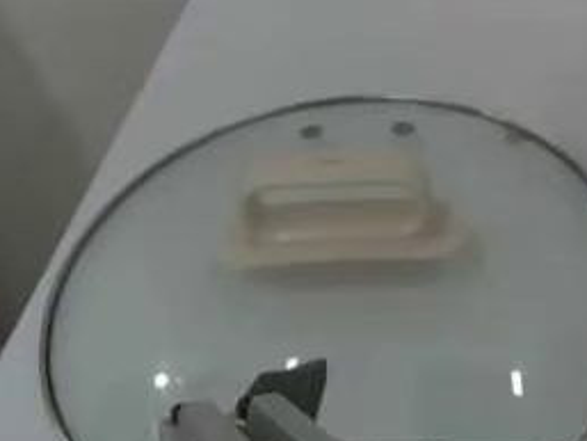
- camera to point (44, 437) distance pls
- 33.4 centimetres.
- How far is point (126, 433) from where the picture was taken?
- 32.3 centimetres.
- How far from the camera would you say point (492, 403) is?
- 30.2 centimetres.
